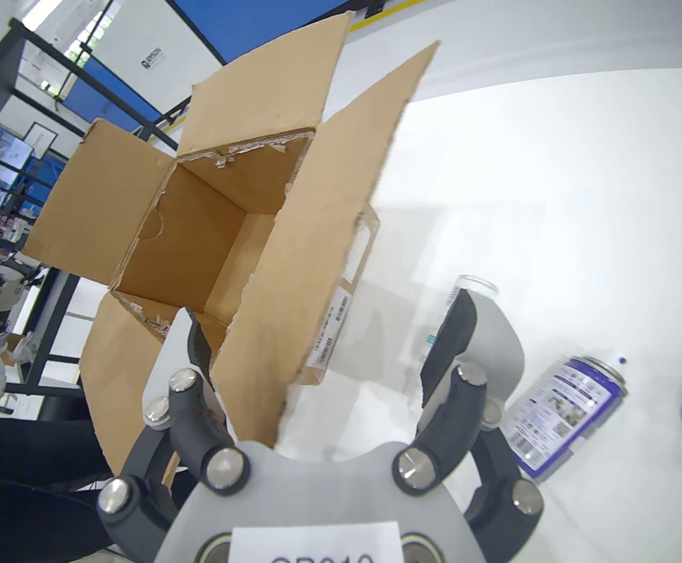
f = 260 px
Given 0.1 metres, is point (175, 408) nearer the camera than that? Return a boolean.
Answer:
True
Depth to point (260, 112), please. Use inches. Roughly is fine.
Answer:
11 inches
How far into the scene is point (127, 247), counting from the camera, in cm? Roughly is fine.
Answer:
38 centimetres
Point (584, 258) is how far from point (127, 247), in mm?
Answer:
568 millimetres
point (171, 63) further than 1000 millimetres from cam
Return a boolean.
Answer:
True
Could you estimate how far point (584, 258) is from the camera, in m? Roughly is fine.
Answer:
0.23 metres
